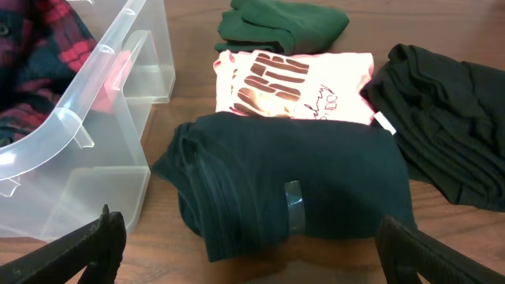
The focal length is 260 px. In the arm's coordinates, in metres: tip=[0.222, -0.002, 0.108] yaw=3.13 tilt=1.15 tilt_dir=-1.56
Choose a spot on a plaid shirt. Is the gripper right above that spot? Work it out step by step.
Plaid shirt: pixel (48, 42)
Spot straight below the gripper: below the picture
Error right in the picture ≈ -0.224 m
Error up in the picture ≈ 0.225 m
Picture right, in the arm's axes = (cos(yaw), sin(yaw)) = (cos(3.13), sin(3.13)) = (-1.000, 0.012)
Picture up, in the arm's axes = (-sin(yaw), cos(yaw)) = (-0.012, -1.000)
Move = error right · picture right + error up · picture up = -0.224 · (-1.000, 0.012) + 0.225 · (-0.012, -1.000) = (0.221, -0.228) m
New position = tip + move = (0.222, -0.002) + (0.221, -0.228) = (0.443, -0.230) m
Length of the move = √(0.221² + (-0.228)²) = 0.318 m
Lined up (within 0.02 m)? 0.318 ≥ 0.02, so no
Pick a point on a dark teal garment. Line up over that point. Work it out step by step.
Dark teal garment: pixel (288, 28)
Spot straight below the gripper: below the picture
Error right in the picture ≈ 0.043 m
Error up in the picture ≈ 0.270 m
Picture right, in the arm's axes = (cos(yaw), sin(yaw)) = (cos(3.13), sin(3.13)) = (-1.000, 0.012)
Picture up, in the arm's axes = (-sin(yaw), cos(yaw)) = (-0.012, -1.000)
Move = error right · picture right + error up · picture up = 0.043 · (-1.000, 0.012) + 0.270 · (-0.012, -1.000) = (-0.046, -0.269) m
New position = tip + move = (0.222, -0.002) + (-0.046, -0.269) = (0.176, -0.271) m
Length of the move = √((-0.046)² + (-0.269)²) = 0.273 m
Already lined up (within 0.02 m)? 0.273 ≥ 0.02, so no
